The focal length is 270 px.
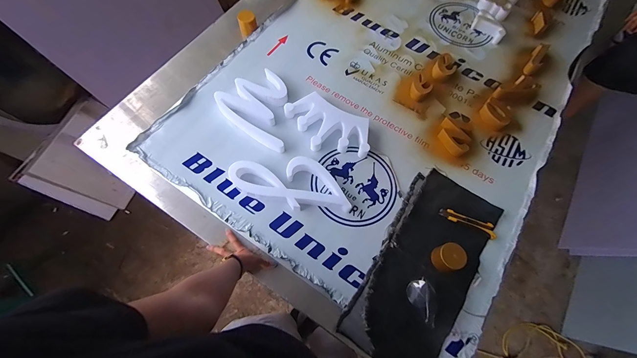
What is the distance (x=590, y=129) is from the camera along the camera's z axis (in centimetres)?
174.9

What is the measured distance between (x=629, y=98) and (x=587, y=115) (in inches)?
7.62

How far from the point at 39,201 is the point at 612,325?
284.0cm

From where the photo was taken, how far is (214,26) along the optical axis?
3.397 ft

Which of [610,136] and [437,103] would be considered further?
[610,136]

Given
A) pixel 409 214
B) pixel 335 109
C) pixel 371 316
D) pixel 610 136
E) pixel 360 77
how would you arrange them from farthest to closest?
pixel 610 136 > pixel 360 77 > pixel 335 109 > pixel 409 214 > pixel 371 316

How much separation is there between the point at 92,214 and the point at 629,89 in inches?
106.18

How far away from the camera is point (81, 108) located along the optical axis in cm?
139.7

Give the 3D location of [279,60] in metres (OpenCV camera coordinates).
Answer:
(-0.140, -0.422, 0.977)

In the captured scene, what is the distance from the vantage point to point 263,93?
86.2cm

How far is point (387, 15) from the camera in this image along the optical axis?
105.9 centimetres

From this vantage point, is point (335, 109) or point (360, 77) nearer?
point (335, 109)

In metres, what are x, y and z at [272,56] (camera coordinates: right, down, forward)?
(-0.165, -0.436, 0.980)

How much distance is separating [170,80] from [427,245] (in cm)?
97.9

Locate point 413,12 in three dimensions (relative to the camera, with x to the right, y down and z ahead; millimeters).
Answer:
(368, -646, 1068)

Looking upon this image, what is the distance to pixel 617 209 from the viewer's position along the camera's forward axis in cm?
146.2

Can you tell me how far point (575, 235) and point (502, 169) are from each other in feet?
3.917

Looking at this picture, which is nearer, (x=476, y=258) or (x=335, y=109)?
(x=476, y=258)

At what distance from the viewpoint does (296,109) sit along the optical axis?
0.856 meters

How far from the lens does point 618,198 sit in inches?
58.55

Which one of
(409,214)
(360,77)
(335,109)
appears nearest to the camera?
(409,214)

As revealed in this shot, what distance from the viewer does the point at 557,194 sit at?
1632mm

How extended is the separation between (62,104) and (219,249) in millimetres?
1291
